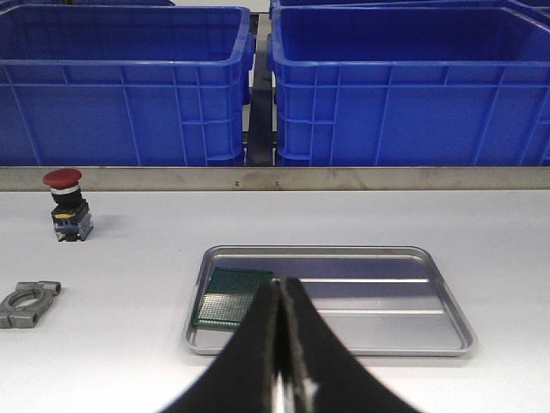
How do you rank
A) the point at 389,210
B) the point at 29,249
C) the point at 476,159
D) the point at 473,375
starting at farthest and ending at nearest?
1. the point at 476,159
2. the point at 389,210
3. the point at 29,249
4. the point at 473,375

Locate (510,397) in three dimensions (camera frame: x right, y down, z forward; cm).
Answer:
(16.9, 14.3, 30.3)

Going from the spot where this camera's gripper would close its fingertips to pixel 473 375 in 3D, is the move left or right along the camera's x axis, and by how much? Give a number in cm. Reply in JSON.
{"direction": "right", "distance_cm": 14.8}

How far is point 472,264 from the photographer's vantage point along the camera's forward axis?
17.57 inches

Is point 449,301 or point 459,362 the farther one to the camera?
point 449,301

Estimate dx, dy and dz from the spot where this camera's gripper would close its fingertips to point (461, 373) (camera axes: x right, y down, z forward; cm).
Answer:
(13.9, 10.2, 20.6)

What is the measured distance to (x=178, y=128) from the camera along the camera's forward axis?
56.6 cm

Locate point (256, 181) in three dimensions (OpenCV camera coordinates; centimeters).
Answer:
(-2.3, -2.2, 59.9)

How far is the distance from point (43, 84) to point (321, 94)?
0.346 meters

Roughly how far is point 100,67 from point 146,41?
0.308 meters

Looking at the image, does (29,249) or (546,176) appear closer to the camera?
(29,249)

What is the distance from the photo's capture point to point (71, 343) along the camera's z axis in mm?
351

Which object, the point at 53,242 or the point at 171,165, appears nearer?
the point at 53,242

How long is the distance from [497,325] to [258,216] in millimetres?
284

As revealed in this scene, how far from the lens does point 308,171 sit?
59.1 centimetres

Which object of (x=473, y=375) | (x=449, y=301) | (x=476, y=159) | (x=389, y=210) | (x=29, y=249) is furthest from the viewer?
(x=476, y=159)

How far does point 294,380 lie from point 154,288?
361mm

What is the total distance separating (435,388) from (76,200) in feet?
1.304

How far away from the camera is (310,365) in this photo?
0.243ft

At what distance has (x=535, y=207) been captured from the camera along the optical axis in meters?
0.553

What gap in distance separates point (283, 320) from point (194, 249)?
392 millimetres

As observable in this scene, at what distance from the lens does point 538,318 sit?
1.228 feet

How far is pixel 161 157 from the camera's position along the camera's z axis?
1.949 ft

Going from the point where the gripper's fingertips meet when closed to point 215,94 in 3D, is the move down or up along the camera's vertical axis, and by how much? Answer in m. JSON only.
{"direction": "up", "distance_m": 0.162}

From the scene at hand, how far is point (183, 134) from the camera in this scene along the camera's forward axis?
571 mm

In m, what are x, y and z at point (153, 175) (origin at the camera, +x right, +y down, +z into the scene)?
(-0.167, -0.030, 0.595)

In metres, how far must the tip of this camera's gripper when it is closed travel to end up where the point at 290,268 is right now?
0.325
